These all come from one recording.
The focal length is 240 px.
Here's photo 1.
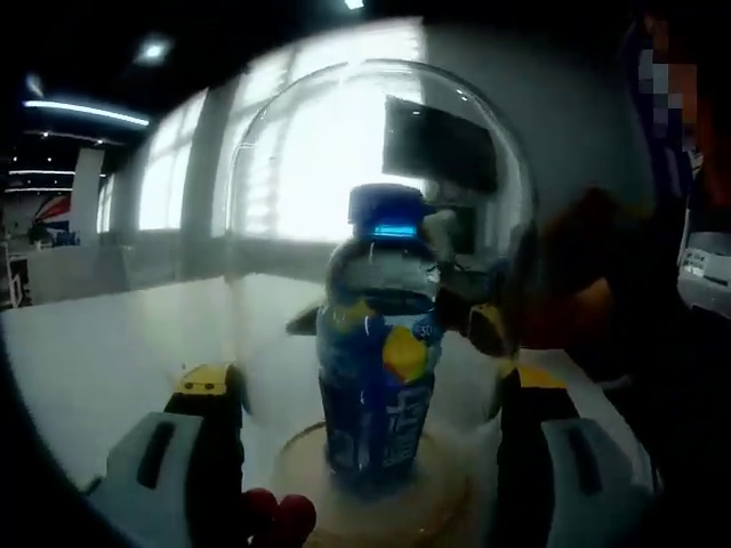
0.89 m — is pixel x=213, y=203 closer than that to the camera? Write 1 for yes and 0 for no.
0
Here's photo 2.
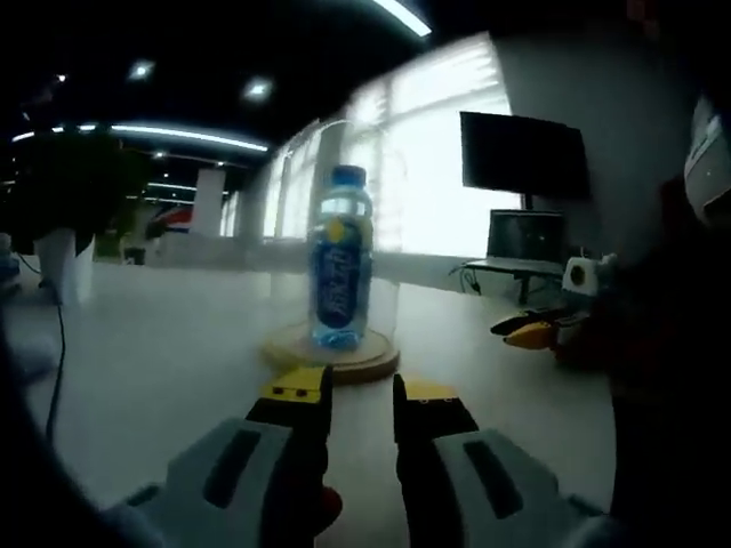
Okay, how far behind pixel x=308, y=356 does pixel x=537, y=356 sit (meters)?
Just about 0.05 m.
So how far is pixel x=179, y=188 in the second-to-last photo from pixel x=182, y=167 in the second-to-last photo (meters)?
Roughly 0.26 m in a straight line.
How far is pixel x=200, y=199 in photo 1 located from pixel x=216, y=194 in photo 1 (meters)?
0.28 m
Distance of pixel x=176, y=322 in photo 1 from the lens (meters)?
The camera is 0.42 m from pixel x=176, y=322 in photo 1.
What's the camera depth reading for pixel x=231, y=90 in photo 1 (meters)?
It's about 1.62 m away.
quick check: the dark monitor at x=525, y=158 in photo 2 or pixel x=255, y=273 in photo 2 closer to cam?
The closer one is the dark monitor at x=525, y=158 in photo 2.
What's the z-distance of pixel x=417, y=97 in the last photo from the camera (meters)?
About 1.62 m.
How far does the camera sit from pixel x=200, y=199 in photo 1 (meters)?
1.77 m, roughly.
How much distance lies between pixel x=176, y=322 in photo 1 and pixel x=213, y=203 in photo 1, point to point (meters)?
I get 1.70 m.
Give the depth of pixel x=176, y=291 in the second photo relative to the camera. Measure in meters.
About 0.48 m from the camera.
